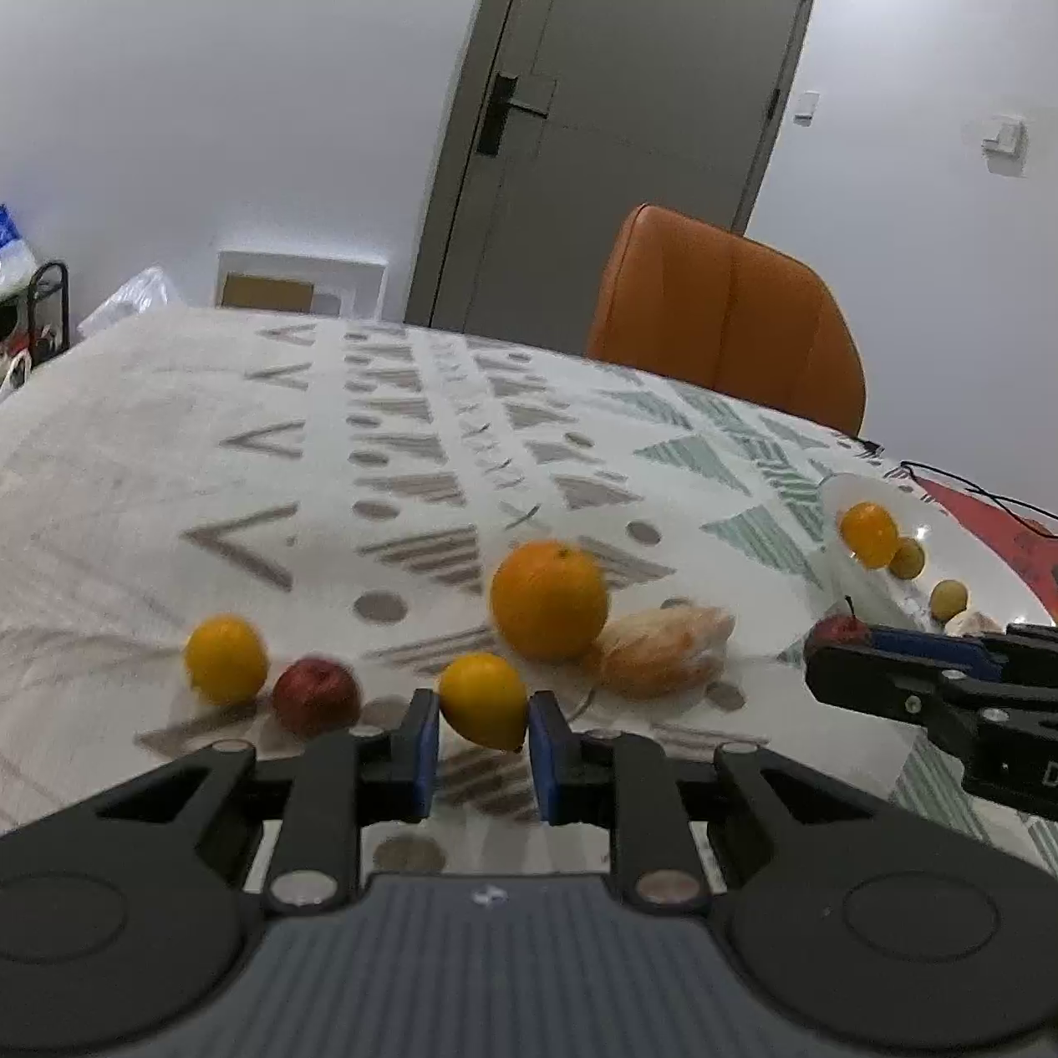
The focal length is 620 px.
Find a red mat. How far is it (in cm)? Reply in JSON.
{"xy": [1012, 536], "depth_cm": 53.8}
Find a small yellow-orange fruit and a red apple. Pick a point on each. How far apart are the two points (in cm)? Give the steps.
Small yellow-orange fruit: at (483, 700), depth ≈ 14.4 cm
Red apple: at (316, 694), depth ≈ 15.8 cm
Gap across the image ≈ 4.5 cm
Depth gap = 15.8 - 14.4 = 1.4 cm
Total distance = √(gap across the image² + depth gap²) = √(4.5² + 1.4²) = 4.7 cm
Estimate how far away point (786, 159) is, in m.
1.311
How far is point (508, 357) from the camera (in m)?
0.458
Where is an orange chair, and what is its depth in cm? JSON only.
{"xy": [728, 318], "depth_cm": 77.2}
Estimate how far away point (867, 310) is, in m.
1.096
